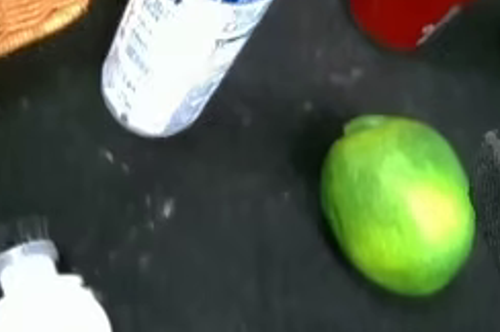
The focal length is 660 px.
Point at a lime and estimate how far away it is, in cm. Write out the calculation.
Location: (398, 208)
Edges: (398, 117), (398, 292)
Size in pixels = 292 - 117 = 175 px
Physical size ≈ 7.7 cm
Distance = focal length · physical size / size in pixels = 660 · 7.7 / 175 = 29.0 cm
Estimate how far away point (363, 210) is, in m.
0.283
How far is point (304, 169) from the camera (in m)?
0.333
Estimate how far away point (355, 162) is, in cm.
28.5
